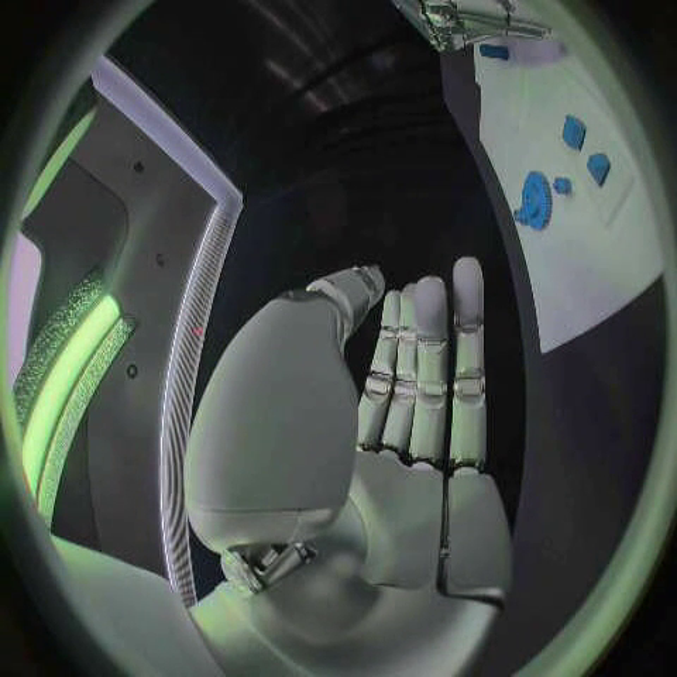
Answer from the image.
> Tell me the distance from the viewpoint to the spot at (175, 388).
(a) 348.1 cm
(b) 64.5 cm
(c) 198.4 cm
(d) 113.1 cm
d
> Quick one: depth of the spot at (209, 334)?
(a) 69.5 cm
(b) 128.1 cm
b
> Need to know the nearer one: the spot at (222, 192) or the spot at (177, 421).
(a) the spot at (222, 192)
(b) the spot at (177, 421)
b
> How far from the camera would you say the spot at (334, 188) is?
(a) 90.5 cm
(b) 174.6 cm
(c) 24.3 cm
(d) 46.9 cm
a
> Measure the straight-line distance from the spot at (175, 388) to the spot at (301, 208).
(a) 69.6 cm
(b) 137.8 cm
b
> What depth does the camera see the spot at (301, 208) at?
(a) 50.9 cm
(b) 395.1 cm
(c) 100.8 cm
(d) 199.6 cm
c
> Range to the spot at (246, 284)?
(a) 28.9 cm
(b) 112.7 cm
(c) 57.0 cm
b
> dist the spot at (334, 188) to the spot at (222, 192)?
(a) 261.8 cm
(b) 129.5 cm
b
